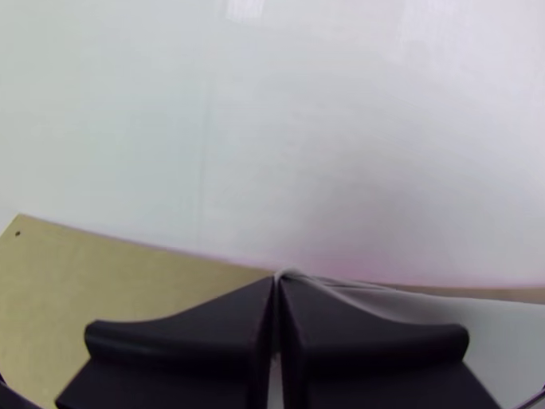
the surface at <67, 355>-to-surface at <384, 221> depth gap (mm) = 92
range delta the surface at <124, 136> minus the surface at <112, 65> (mm) = 31
the surface at <178, 60> depth (mm) = 142
the surface at <262, 226> distance from viewpoint (mm) = 217
straight-line distance the surface at <178, 60> to the surface at <124, 136> (mm) = 66
est. distance the surface at <262, 226> to the surface at <112, 65> (mm) = 163
sensor-to-surface at <341, 195> distance (mm) = 202
